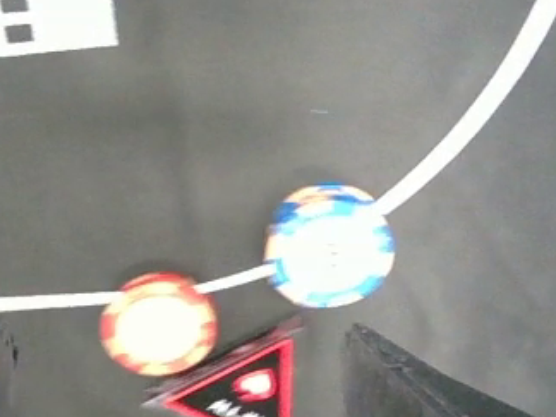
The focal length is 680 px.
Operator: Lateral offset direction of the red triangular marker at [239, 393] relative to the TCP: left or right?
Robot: Right.
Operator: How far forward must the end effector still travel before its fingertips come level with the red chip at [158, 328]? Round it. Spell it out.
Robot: Six centimetres.
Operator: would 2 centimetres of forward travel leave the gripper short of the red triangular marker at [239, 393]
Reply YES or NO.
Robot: YES.
